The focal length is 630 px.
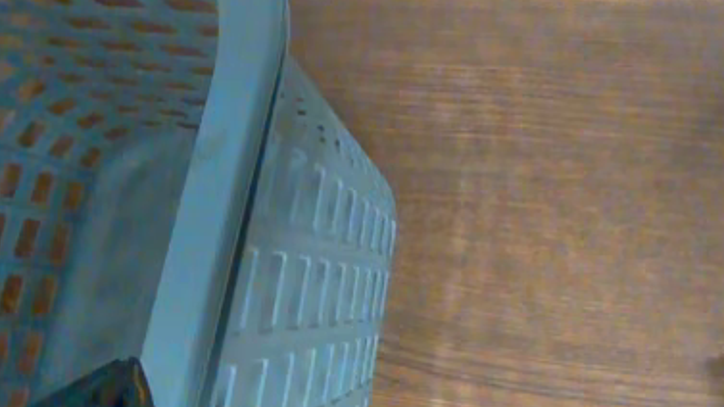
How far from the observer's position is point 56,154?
0.443 m

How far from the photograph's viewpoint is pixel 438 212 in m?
0.427

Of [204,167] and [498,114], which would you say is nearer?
[204,167]

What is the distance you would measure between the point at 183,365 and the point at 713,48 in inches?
15.01

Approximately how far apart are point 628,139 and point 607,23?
0.279 ft

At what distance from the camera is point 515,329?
0.395 meters

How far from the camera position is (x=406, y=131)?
0.446m

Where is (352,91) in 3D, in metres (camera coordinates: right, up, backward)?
(-0.006, 0.084, -0.467)

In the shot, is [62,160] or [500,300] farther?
[62,160]

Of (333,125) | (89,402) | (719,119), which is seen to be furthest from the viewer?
(719,119)

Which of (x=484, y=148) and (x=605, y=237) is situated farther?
(x=484, y=148)

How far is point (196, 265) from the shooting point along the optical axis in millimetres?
153

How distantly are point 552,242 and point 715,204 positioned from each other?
0.346 ft

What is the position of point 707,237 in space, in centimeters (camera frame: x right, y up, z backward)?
(21.5, -2.2, -36.1)

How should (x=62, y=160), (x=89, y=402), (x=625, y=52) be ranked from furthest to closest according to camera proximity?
(x=62, y=160)
(x=625, y=52)
(x=89, y=402)

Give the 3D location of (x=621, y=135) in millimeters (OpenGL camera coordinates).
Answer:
(172, 45, -391)

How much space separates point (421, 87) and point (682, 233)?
0.673ft

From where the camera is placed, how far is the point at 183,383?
5.89 inches

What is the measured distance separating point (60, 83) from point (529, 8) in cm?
30.5

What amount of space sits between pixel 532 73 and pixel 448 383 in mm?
216

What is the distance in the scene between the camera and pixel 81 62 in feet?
1.189

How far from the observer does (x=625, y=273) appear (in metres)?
0.376

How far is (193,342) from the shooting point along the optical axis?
0.150m
